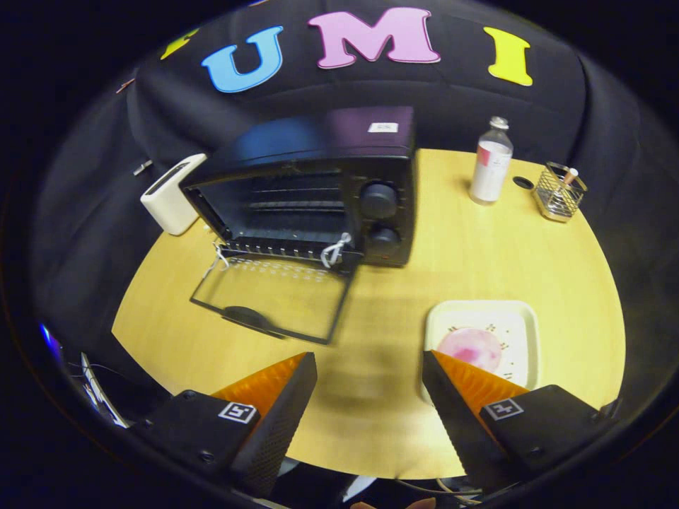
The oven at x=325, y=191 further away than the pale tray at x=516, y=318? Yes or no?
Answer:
yes
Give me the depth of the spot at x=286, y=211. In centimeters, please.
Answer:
43.0 cm
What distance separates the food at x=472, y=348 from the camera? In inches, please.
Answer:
8.6 in
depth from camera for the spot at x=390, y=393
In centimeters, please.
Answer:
21.4 cm
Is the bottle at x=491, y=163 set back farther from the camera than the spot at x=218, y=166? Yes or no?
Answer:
yes
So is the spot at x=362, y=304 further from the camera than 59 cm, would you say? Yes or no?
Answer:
no
